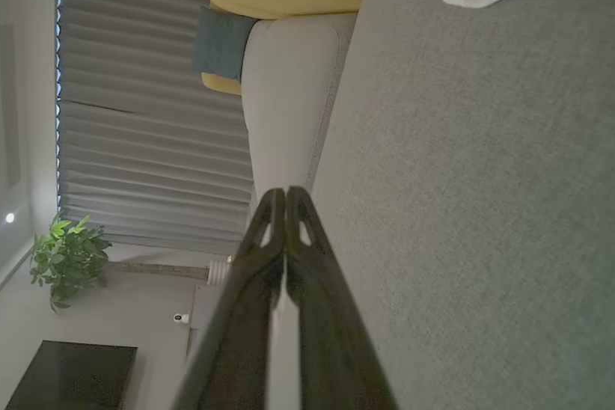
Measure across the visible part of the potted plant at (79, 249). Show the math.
Real size ≈ 75.0 cm
Opposite edges: (37, 284), (103, 231)
Size in the image = √((103 − 37)² + (284 − 231)²) = 85 px
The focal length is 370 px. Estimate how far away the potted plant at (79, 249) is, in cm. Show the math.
Distance from the camera = focal length × real size ÷ size in the image = 370 × 75.0 ÷ 85 = 326.5 cm
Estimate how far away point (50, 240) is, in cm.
334.2
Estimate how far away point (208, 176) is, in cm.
408.0
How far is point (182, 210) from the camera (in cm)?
419.6
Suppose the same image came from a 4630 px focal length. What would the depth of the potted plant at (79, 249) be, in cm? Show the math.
Distance from the camera = focal length × real size ÷ size in the image = 4630 × 75.0 ÷ 85 = 4085.3 cm
